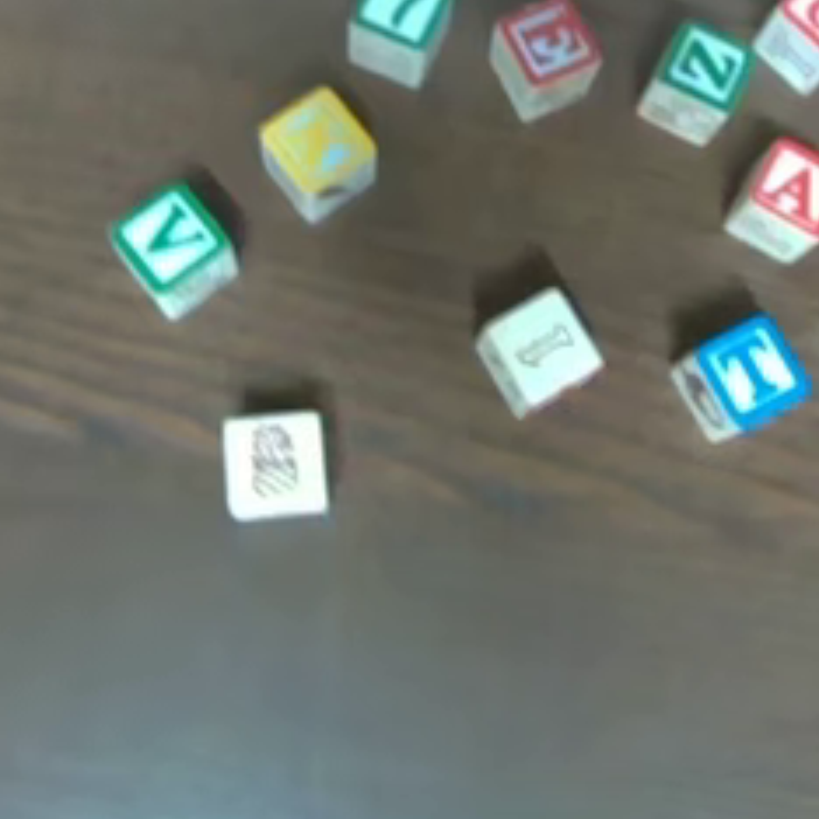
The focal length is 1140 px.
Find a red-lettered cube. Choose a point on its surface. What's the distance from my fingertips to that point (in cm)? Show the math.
Where the fingertips would meet: at (401, 659), depth ~ 9.5 cm
Red-lettered cube: at (792, 201), depth ~ 39.9 cm
Forward = object depth - fingertip depth = 39.9 - 9.5 = 30.4 cm
Right of the fingertips ~ 13.4 cm
Down from the fingertips ~ -5.3 cm
Straight-line distance = sqrt(forward**2 + right**2 + down**2) = sqrt(30.4**2 + 13.4**2 + (-5.3)**2) = 33.6 cm
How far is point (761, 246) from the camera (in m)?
0.423
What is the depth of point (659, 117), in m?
0.432
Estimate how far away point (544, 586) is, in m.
0.384
